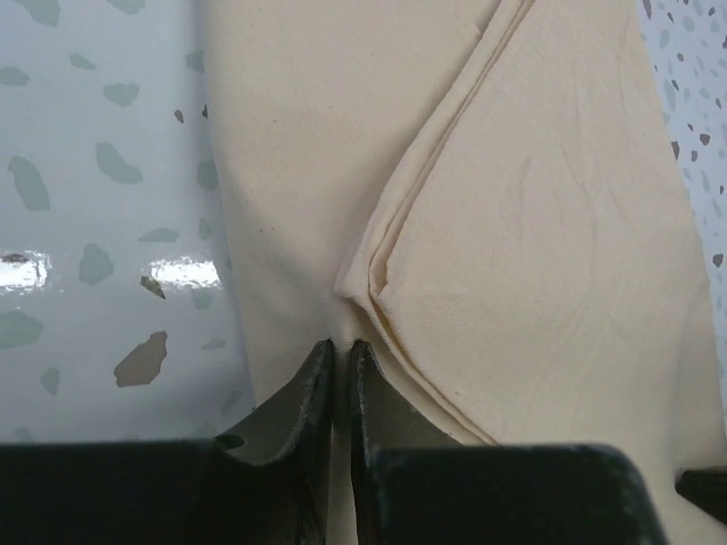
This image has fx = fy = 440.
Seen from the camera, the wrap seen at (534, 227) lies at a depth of 23.2 centimeters.
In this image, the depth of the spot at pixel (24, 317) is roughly 14.2 centimeters.
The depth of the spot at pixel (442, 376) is 19.5 centimeters.
